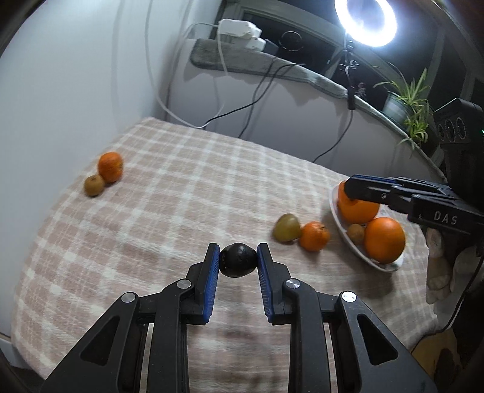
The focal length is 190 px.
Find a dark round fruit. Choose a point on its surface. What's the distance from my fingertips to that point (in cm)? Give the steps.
Where the fingertips would meet: pixel (238, 249), depth ≈ 13.1 cm
Dark round fruit: pixel (237, 261), depth ≈ 11.0 cm
Ahead = object depth - fingertip depth = 11.0 - 13.1 = -2.1 cm
Right of the fingertips ≈ 0.0 cm
Down from the fingertips ≈ 0.2 cm
Straight-line distance = √(ahead² + right² + down²) = √((-2.1)² + 0.0² + 0.2²) = 2.1 cm
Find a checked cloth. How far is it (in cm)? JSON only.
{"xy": [188, 193], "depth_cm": 22.7}
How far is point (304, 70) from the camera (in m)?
0.374
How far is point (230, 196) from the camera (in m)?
0.246
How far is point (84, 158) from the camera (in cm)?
20.0
